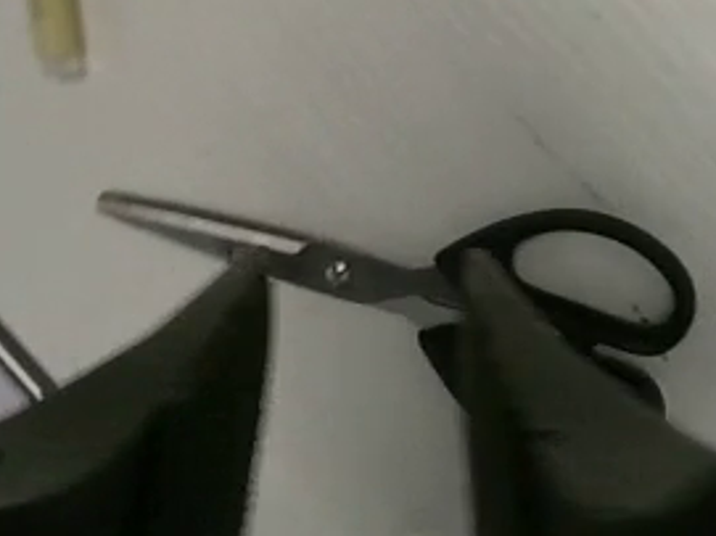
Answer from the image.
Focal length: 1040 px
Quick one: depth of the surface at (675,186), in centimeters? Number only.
23.5
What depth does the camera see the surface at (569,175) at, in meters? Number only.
0.242
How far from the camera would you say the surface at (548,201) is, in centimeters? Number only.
24.6
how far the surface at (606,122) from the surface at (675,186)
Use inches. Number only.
0.8
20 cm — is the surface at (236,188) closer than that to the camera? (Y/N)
N
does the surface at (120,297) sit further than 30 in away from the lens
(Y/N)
N
